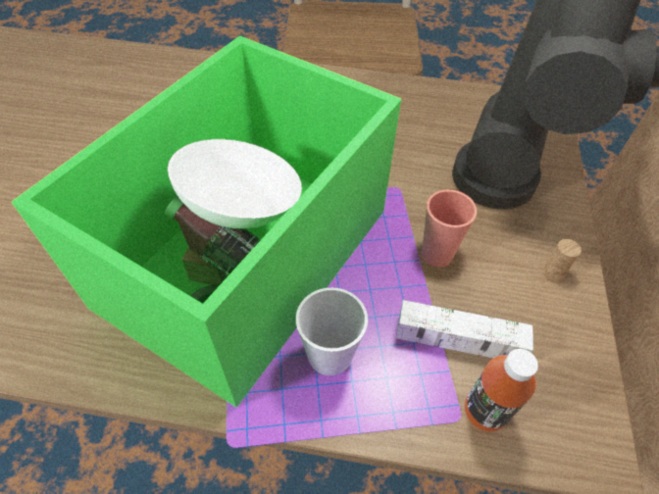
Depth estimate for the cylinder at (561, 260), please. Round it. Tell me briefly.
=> Depth: 0.71 m.
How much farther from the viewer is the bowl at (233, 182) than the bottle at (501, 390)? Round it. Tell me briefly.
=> Around 0.15 m deeper.
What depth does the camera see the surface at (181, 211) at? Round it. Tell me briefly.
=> That's 0.66 m.
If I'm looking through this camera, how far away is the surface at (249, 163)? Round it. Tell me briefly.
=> Approximately 0.69 m.
